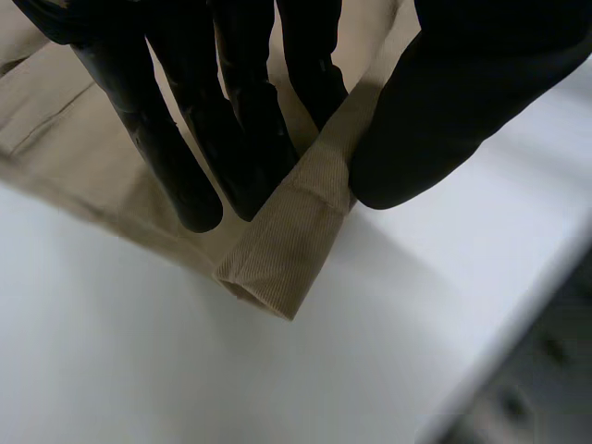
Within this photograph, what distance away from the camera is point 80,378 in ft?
0.75

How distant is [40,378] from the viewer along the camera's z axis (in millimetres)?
230

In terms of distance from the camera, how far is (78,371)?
0.755ft

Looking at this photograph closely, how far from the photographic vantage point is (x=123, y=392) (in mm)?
224

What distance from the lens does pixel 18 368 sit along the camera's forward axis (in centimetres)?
23.2
